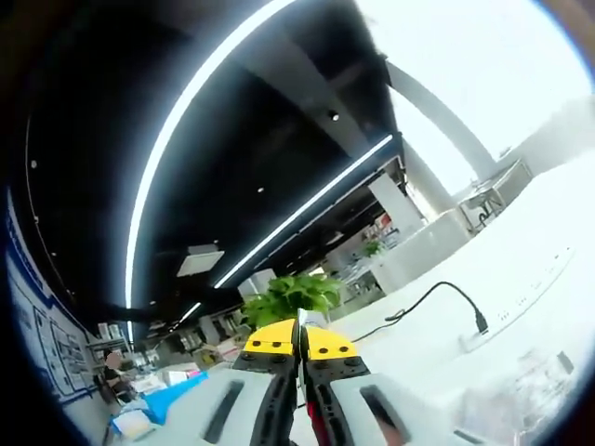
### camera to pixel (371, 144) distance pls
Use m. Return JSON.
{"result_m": 3.4}

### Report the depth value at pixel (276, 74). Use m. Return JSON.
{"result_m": 1.5}

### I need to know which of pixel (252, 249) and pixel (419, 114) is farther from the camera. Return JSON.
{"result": "pixel (252, 249)"}

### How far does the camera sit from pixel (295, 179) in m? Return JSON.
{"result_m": 3.3}

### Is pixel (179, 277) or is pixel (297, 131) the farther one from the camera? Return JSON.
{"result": "pixel (179, 277)"}

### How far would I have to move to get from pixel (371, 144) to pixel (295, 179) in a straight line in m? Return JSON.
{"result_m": 1.6}

